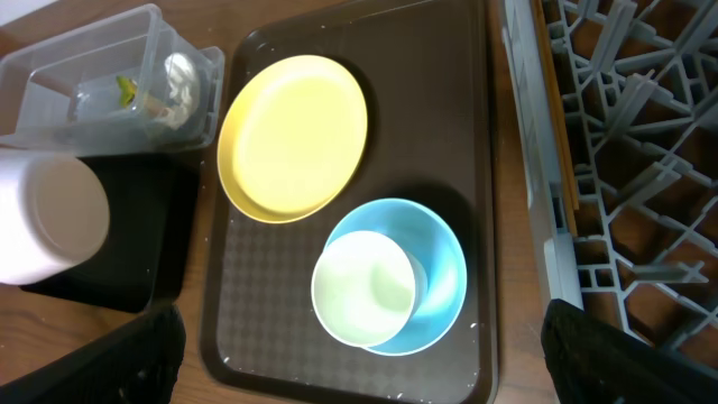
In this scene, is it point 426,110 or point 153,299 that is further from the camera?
point 153,299

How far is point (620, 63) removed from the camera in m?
0.27

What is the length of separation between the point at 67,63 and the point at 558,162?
624 mm

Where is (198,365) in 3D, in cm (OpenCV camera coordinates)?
(-17.2, 18.1, 39.6)

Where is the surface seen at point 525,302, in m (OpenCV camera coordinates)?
(0.133, 0.080, 0.284)

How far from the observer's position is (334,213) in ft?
1.19

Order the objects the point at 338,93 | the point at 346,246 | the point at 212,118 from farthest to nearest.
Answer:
the point at 212,118
the point at 338,93
the point at 346,246

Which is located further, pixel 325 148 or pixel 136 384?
pixel 325 148

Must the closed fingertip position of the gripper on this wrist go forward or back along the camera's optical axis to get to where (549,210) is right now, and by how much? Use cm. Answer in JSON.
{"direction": "forward", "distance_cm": 10.6}

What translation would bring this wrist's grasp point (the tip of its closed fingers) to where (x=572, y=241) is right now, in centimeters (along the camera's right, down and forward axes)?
(11.6, -1.3, 9.9)

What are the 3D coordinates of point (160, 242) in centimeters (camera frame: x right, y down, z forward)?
(-21.7, 4.7, 40.4)

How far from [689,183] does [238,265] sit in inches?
15.70

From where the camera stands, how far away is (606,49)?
0.26 m

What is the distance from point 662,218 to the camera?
9.63 inches

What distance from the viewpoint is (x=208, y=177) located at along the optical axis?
0.44 m

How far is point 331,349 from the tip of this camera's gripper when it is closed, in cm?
26.5

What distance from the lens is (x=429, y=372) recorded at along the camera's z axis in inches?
11.79

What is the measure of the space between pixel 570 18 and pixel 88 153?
0.61m

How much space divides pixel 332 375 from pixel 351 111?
255mm

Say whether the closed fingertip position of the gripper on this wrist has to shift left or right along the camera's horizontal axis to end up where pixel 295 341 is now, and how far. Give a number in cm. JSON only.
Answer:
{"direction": "left", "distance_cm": 5.8}

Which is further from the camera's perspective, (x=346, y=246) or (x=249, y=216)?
(x=249, y=216)

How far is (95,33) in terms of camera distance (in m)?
0.44

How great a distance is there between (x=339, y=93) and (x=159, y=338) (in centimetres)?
33.3

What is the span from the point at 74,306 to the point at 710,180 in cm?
69.4

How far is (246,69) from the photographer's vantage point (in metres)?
0.45

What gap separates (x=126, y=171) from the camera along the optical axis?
0.50 meters

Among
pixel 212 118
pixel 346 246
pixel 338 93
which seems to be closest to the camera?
pixel 346 246
